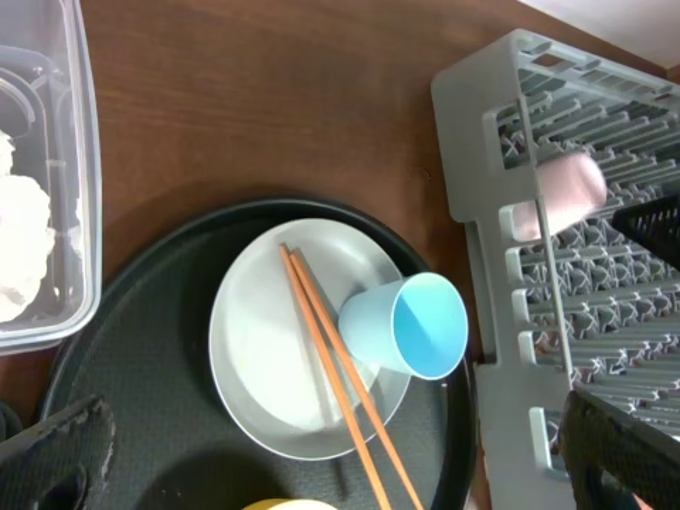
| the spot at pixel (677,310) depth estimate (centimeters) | 69.0 |
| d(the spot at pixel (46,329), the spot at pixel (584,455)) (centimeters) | 20.8 |
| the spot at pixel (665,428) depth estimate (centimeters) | 55.5 |
